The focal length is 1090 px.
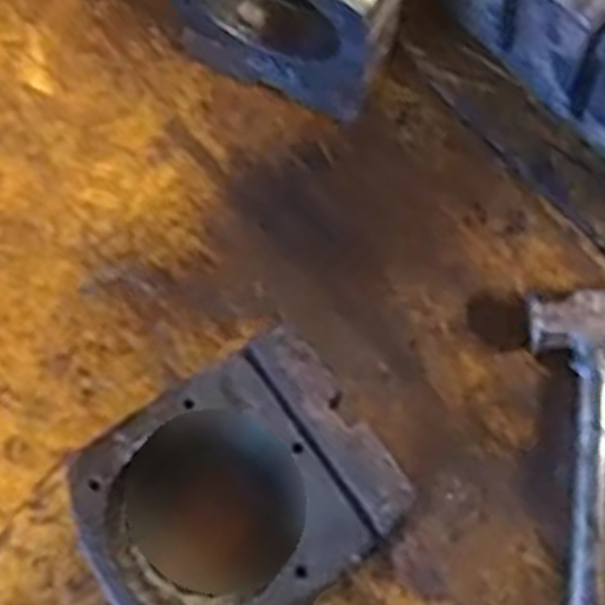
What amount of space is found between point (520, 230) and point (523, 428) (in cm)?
14.9

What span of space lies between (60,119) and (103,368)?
0.664 ft

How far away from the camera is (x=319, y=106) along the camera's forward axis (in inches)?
32.92

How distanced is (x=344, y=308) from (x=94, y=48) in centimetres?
29.4

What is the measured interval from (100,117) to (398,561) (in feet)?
1.327

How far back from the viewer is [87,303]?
0.830m

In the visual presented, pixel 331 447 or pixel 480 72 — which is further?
pixel 480 72

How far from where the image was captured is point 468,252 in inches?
32.13

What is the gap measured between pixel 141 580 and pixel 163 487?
6.0cm

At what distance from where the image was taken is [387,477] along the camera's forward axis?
711 mm

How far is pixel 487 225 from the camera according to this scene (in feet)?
2.702

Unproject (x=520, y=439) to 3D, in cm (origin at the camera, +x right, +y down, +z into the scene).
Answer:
(15.5, 9.7, 77.9)

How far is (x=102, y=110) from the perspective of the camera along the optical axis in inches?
34.13

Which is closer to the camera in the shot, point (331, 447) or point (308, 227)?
point (331, 447)

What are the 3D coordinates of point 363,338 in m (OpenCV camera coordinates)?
(0.045, 0.026, 0.809)

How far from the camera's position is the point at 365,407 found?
2.589ft

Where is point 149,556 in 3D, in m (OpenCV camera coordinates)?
(-0.102, 0.170, 0.773)

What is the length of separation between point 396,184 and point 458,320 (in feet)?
0.380

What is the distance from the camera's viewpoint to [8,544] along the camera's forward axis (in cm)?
79.4

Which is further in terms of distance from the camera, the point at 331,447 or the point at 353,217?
the point at 353,217

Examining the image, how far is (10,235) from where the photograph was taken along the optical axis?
0.848 m
